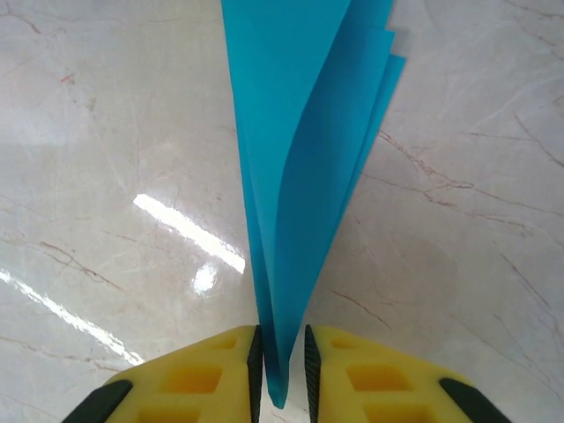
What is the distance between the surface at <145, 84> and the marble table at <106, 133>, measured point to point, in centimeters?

2.0 cm

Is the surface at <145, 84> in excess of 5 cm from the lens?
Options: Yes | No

Yes

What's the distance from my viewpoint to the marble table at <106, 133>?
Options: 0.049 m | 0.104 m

0.104 m

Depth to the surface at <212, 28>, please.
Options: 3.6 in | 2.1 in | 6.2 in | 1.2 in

3.6 in

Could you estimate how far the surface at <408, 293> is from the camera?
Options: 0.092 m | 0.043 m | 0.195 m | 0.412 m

0.092 m

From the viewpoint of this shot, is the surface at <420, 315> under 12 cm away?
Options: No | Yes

Yes

